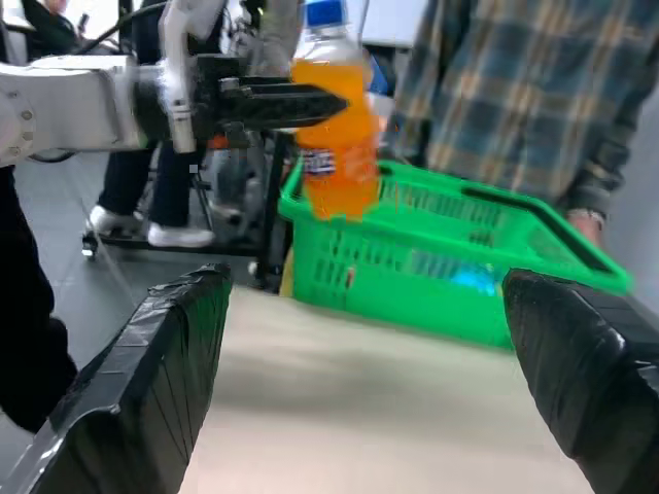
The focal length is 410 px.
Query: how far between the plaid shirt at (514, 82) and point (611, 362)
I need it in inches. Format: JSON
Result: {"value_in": 32.9}
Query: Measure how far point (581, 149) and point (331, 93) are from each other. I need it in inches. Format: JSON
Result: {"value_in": 27.2}
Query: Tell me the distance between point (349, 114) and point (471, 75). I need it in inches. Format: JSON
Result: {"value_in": 23.5}
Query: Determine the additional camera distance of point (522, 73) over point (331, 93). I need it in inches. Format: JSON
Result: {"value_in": 18.6}
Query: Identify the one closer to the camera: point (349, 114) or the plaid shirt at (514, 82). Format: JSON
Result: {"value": "point (349, 114)"}
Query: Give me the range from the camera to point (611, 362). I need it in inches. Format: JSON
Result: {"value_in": 2.5}
